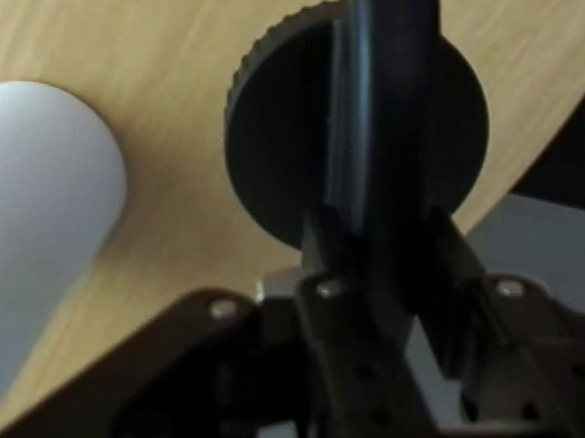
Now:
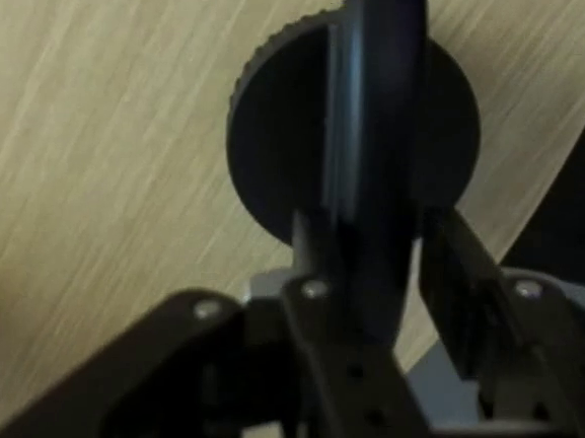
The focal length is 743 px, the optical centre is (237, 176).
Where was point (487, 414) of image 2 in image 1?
on the gripper
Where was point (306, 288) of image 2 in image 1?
on the gripper
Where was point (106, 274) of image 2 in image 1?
hidden
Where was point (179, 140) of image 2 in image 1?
hidden
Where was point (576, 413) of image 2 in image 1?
on the gripper
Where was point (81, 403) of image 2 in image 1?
on the gripper
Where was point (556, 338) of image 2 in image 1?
on the gripper
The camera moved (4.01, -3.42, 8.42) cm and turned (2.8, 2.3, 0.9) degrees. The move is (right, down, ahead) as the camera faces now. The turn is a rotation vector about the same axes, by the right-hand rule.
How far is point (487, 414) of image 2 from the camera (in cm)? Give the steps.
Match in image 1: it moves with the camera, so can't triangulate
Estimated depth ≈ 12.8 cm
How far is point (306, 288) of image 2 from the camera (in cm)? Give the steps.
Match in image 1: it moves with the camera, so can't triangulate
Estimated depth ≈ 12.6 cm
